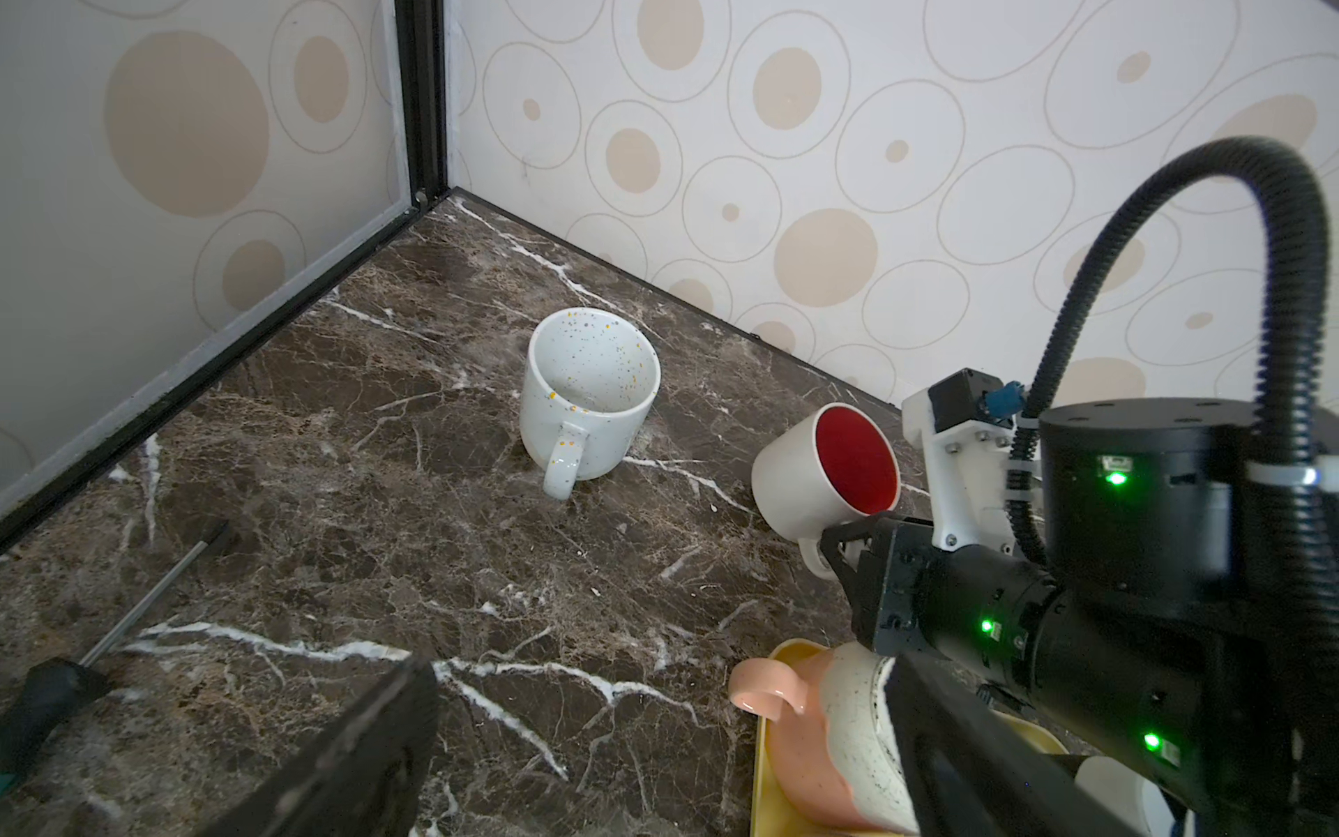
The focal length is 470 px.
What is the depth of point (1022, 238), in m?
0.443
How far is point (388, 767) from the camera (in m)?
0.078
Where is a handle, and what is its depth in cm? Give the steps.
Pixel: (560, 475)
Edges: (552, 497), (576, 426)
Apparent span = √((576 − 552)² + (497 − 426)²) = 75 px
Actual span ≈ 4.3 cm
Distance from the camera = focal length × actual span ÷ apparent span = 470 × 4.3 ÷ 75 = 26.9 cm
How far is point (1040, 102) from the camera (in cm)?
37.4
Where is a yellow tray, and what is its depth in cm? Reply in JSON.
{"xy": [778, 812], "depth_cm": 27.8}
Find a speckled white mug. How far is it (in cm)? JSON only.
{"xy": [593, 364], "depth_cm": 37.1}
